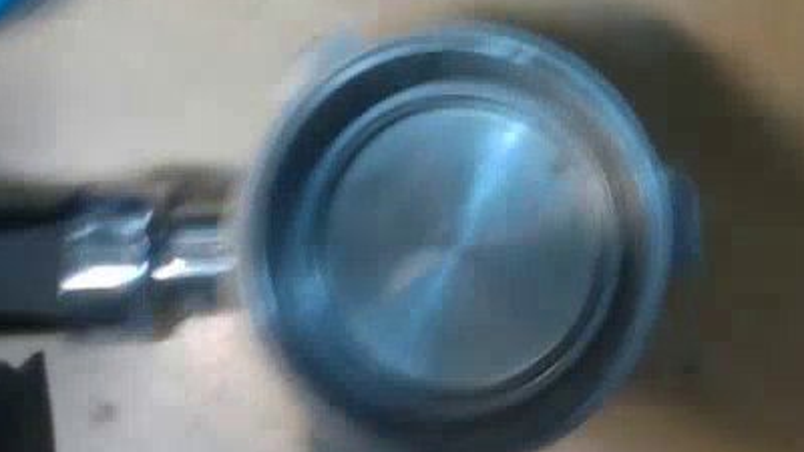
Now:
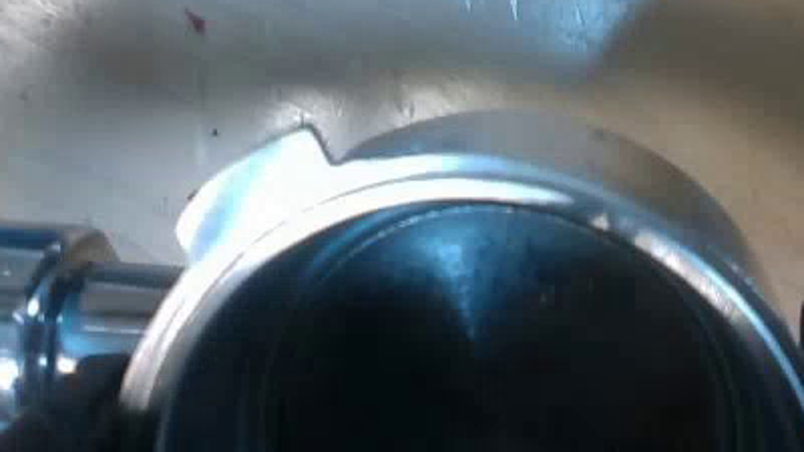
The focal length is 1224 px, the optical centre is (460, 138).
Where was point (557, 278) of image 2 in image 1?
moved
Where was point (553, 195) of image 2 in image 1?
moved
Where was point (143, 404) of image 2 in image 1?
moved
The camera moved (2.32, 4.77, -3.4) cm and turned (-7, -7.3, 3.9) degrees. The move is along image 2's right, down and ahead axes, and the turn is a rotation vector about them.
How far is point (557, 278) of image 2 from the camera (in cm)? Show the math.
Match in image 1: it moved, so can't triangulate
Depth by eye ≈ 11.5 cm
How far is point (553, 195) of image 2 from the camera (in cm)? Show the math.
Match in image 1: it moved, so can't triangulate
Depth by eye ≈ 9.7 cm
